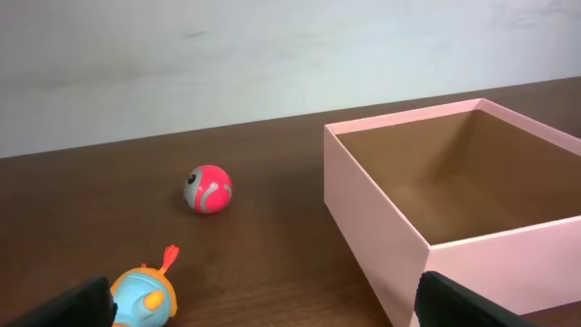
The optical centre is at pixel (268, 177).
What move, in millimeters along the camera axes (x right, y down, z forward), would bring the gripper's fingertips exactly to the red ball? (-69, -28, 282)
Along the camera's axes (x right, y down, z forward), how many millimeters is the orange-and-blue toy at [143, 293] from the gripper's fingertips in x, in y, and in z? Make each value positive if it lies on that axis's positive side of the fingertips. (-97, 57, 153)
